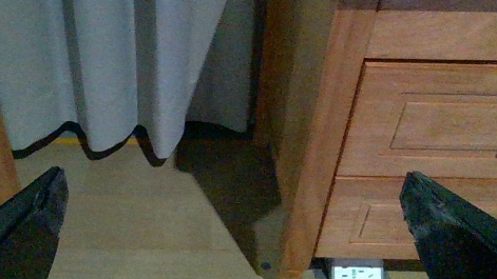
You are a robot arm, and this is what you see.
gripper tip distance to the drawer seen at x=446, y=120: 40.3 cm
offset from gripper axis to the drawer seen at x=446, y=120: right by 24.5 cm, down by 16.1 cm
